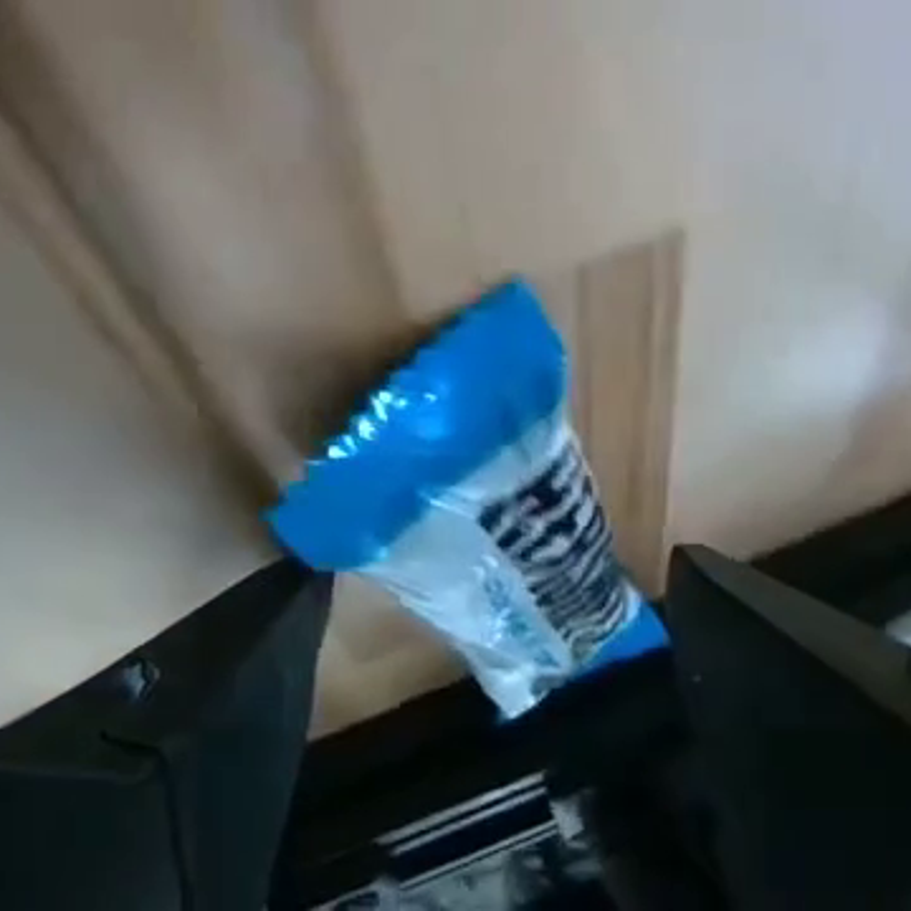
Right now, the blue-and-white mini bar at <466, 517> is 0.9 inches from the gripper tips.
